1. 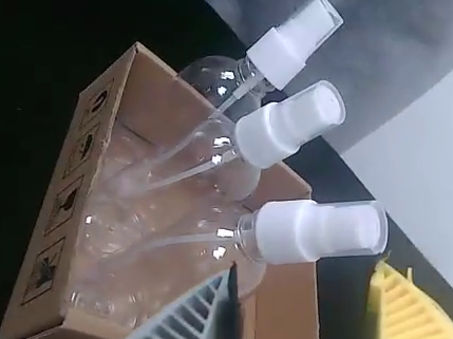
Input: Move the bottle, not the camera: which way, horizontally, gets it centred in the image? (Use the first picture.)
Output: Right
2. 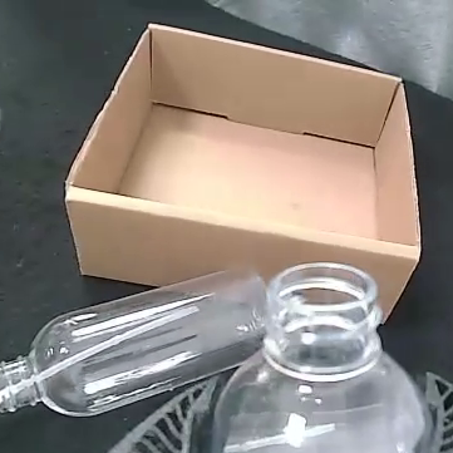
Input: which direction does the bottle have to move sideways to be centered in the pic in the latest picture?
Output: Left
